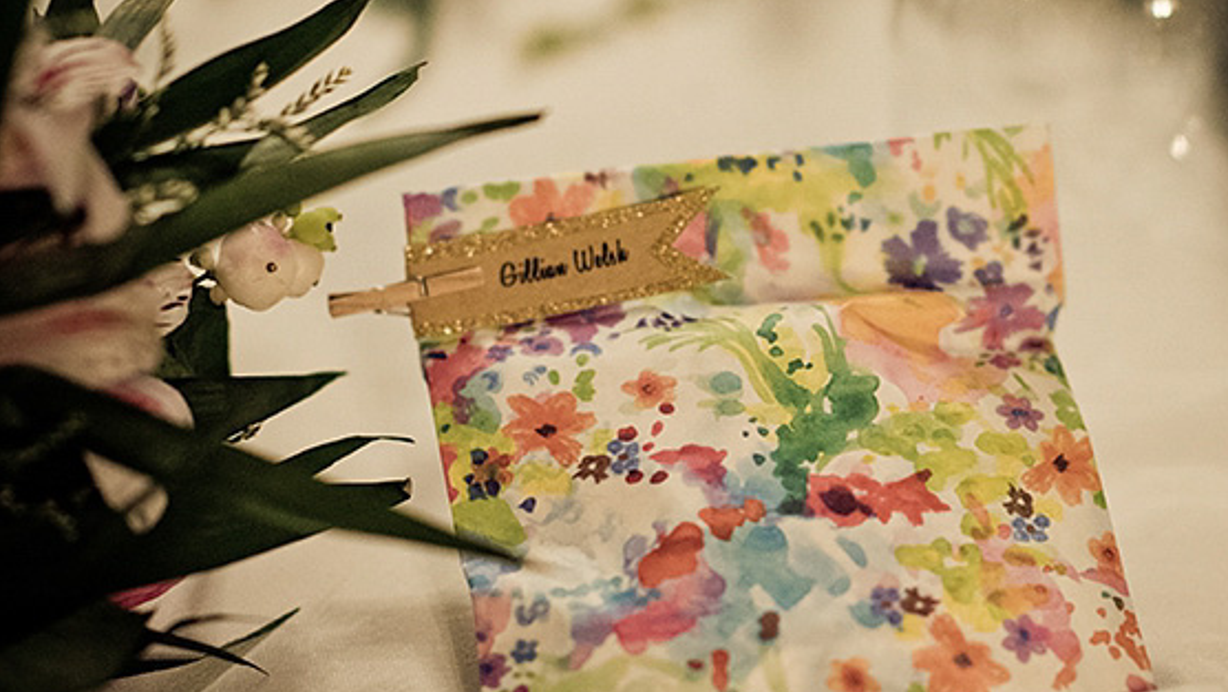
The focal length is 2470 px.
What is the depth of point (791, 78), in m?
0.622
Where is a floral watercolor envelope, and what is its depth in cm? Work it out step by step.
Position in the image: (782, 463)
Edges: (471, 569), (1061, 370)
Size in the image = sqrt((1061 - 471)^2 + (569 - 370)^2) = 623 px
Real size ≈ 11.2 cm
Distance from the camera = focal length * real size / size in the image = 2470 * 11.2 / 623 = 44.4 cm
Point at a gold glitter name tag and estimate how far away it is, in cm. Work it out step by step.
Position in the image: (542, 268)
Edges: (330, 312), (710, 197)
Size in the image = sqrt((710 - 330)^2 + (312 - 197)^2) = 397 px
Real size ≈ 7.3 cm
Distance from the camera = focal length * real size / size in the image = 2470 * 7.3 / 397 = 45.4 cm
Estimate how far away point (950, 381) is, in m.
0.460
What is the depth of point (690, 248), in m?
0.464
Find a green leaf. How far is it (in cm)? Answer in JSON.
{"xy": [195, 222], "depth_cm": 39.2}
